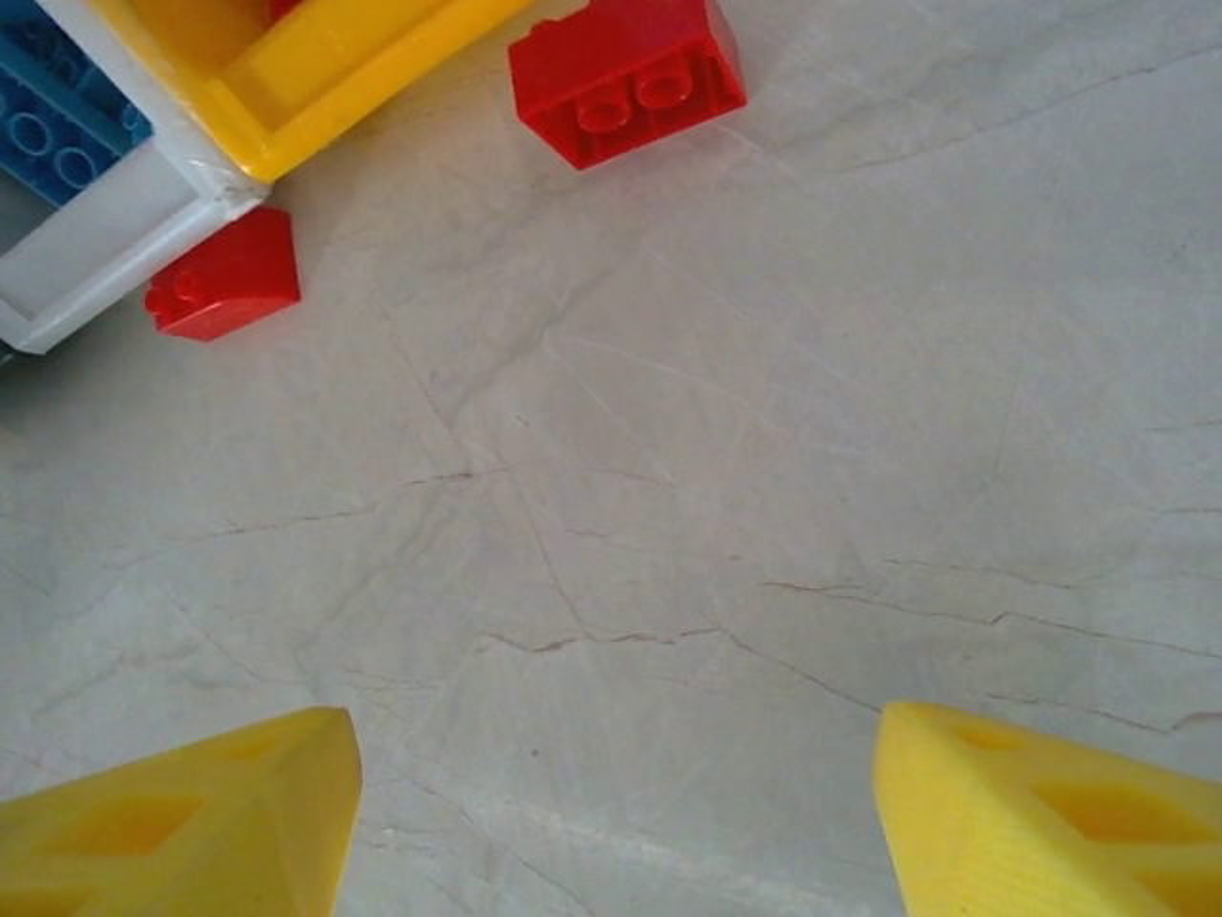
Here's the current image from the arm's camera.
Input: Suppose a detector swapped the horizontal pixel positions of the larger brick near [627, 81] and the smaller brick near [226, 276], with x growing rightward. Would the x-value it gives the larger brick near [627, 81] be too large or too small?
a. too small
b. too large
Output: a
Input: If someone pokes the right side of the larger brick near [627, 81] from the camera's perspective, does it slide closer or farther with respect to the smaller brick near [226, 276]?
a. farther
b. closer
Output: b
